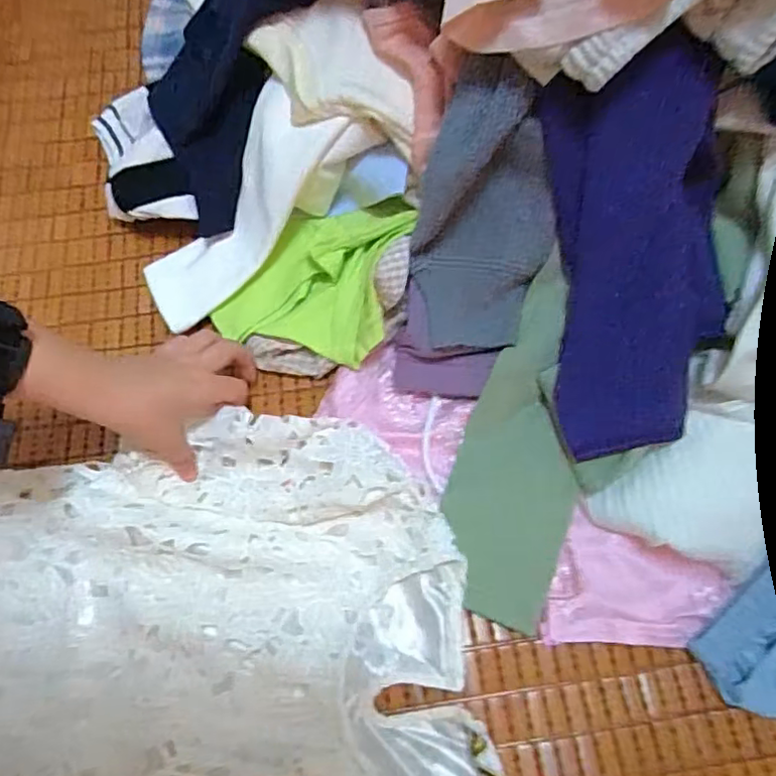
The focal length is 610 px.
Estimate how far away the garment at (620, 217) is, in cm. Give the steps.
Edges: (653, 41), (675, 440)
Actual size: about 28.8 cm
Size in the image = sqrt((675 - 653)^2 + (440 - 41)^2) = 400 px
Distance = focal length * actual size / size in the image = 610 * 28.8 / 400 = 43.9 cm
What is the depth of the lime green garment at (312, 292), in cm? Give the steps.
Edges: (396, 197), (349, 367)
Actual size: about 15.1 cm
Size in the image = sqrt((396 - 349)^2 + (367 - 197)^2) = 176 px
Distance = focal length * actual size / size in the image = 610 * 15.1 / 176 = 52.3 cm
